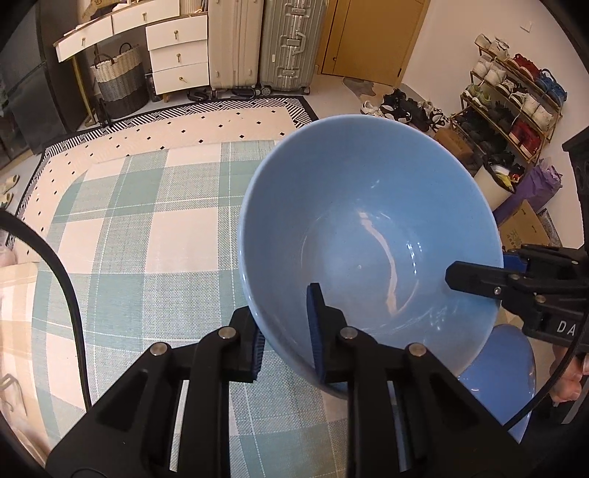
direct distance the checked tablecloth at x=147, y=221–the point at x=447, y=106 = 100 inches
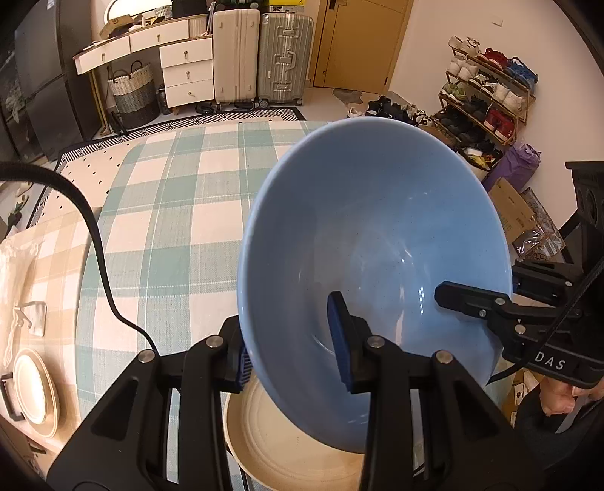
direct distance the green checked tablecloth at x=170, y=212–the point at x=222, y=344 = 16 inches
